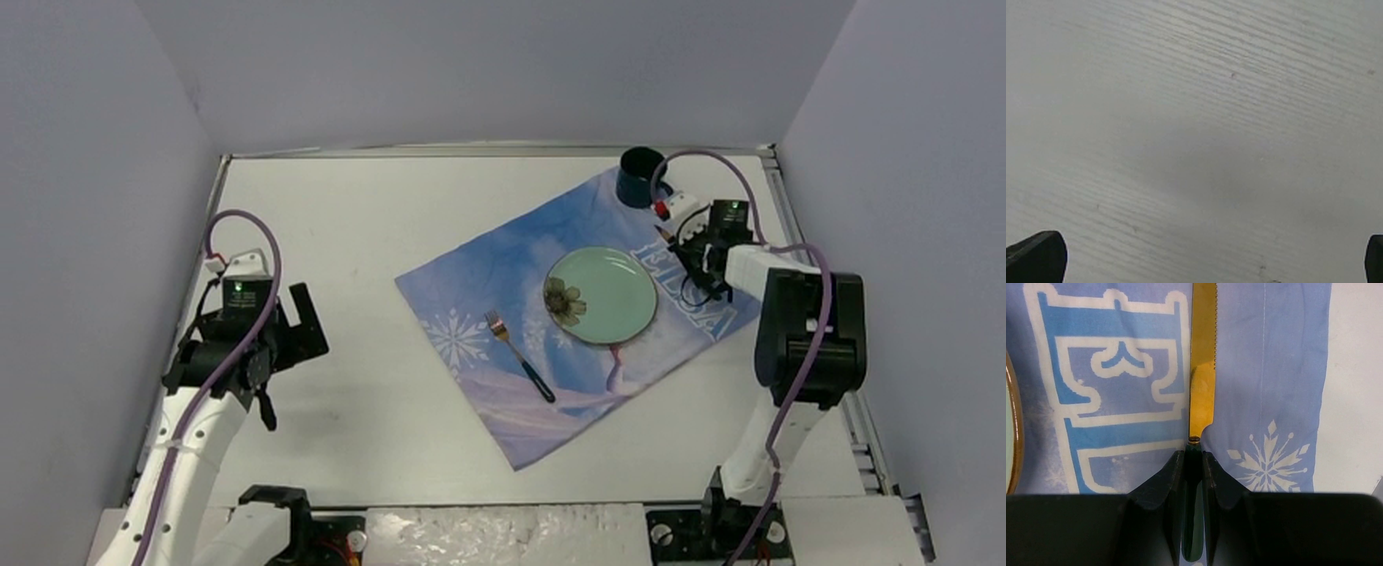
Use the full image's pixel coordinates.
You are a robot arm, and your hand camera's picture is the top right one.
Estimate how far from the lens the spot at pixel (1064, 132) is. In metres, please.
0.284 metres
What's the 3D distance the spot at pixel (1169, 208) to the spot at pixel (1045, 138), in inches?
3.0 inches
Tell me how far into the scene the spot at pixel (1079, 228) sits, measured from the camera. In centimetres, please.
28.7 centimetres
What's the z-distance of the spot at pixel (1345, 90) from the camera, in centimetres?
27.4 centimetres
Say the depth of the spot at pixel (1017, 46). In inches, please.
11.1 inches
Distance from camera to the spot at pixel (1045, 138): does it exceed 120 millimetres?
Yes
